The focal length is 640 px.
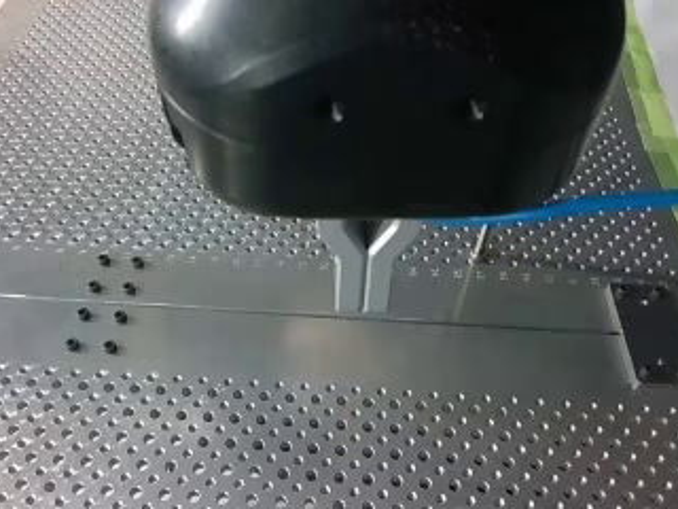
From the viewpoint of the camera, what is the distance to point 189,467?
0.45 m

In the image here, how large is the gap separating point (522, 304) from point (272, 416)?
0.24m

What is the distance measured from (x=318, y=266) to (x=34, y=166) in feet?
1.04

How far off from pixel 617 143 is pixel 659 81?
147mm

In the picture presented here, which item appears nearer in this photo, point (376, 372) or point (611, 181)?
point (376, 372)

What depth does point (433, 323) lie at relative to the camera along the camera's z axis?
0.54m

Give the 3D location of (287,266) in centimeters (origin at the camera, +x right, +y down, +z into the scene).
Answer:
(-4.7, 1.0, 57.7)

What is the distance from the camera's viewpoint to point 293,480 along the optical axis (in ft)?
1.46

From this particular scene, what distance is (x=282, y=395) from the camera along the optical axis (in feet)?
1.61

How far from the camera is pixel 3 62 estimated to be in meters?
0.76

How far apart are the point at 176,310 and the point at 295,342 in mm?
105

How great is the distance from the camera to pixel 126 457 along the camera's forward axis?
45.1 cm

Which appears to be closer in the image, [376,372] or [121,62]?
[376,372]

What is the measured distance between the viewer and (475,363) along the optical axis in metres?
0.52

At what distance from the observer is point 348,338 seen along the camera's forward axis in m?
0.53

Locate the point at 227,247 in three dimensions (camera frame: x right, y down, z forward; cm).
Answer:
(-10.2, -0.7, 58.8)

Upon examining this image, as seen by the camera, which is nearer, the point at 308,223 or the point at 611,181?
the point at 308,223
